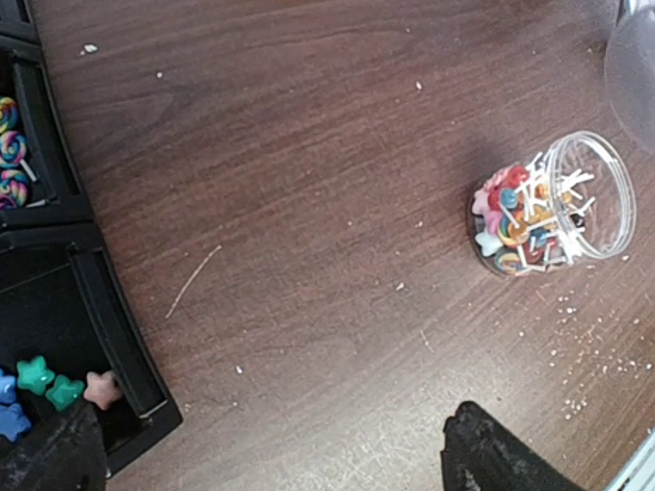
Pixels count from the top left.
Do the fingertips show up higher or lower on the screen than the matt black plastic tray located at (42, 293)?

In the image, the fingertips appear lower than the matt black plastic tray located at (42, 293).

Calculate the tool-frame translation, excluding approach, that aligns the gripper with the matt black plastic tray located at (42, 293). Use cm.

It's 13.7 cm to the left and 7.5 cm down in the gripper's frame.

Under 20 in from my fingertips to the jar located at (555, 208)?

Yes.

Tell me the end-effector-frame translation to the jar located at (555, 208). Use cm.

The hand-frame displacement from the fingertips to the jar located at (555, 208) is 17.2 cm to the right, 2.9 cm down and 16.4 cm forward.

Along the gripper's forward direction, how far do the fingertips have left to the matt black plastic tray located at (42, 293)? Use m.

About 0.142 m.

